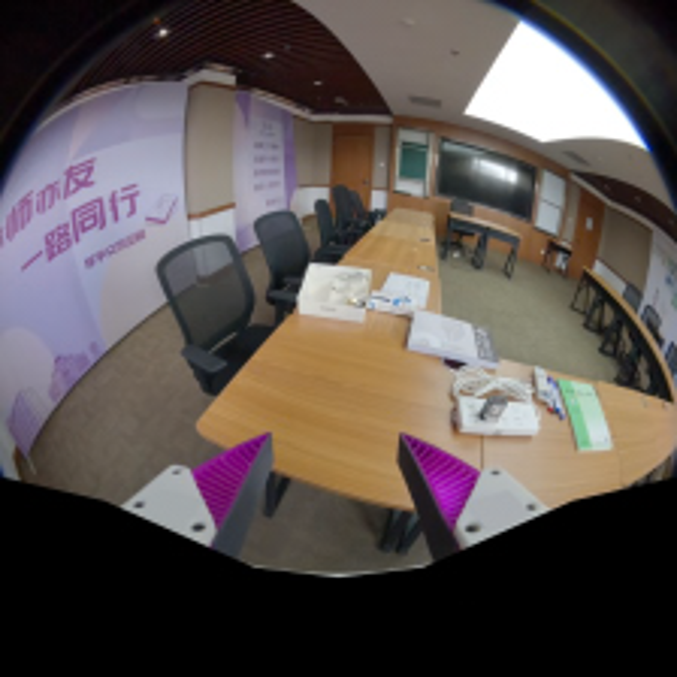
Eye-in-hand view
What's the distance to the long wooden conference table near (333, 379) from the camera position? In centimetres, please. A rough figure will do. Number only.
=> 63
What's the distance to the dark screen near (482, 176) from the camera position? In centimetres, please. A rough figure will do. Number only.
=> 409
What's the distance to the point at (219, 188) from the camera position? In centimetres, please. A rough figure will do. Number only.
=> 237
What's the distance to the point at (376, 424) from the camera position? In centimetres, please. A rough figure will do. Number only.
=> 53
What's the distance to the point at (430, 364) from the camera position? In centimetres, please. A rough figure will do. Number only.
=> 69
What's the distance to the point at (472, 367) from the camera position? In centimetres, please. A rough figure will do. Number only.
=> 62
